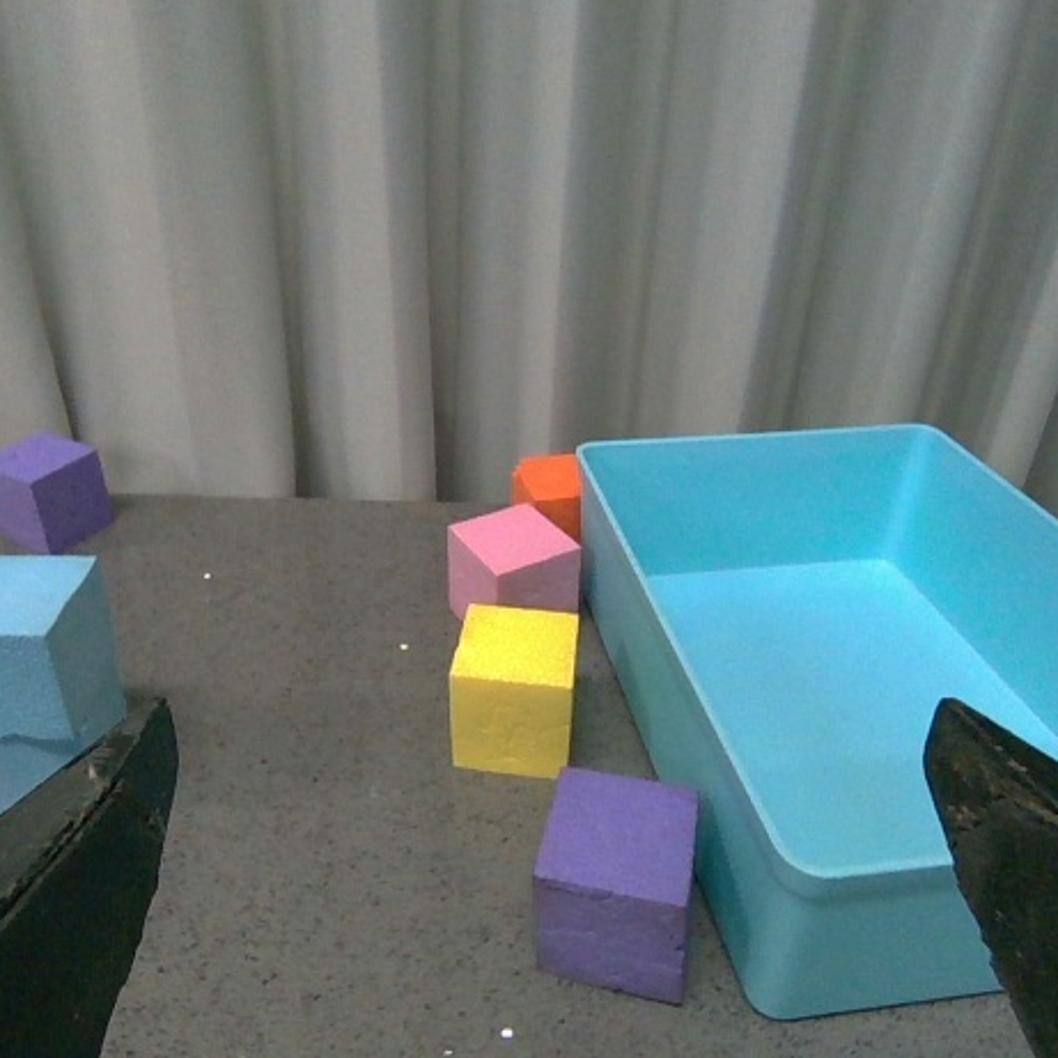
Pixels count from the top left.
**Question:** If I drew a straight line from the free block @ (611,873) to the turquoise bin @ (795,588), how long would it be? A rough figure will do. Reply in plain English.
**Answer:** Somewhere around 330 mm.

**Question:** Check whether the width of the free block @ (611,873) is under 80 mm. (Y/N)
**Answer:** Y

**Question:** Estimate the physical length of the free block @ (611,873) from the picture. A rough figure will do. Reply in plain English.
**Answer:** 82 mm.

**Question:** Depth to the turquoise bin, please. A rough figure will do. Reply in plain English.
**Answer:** Maybe 612 mm.

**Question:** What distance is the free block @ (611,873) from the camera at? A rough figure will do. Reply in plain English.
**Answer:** Maybe 341 mm.

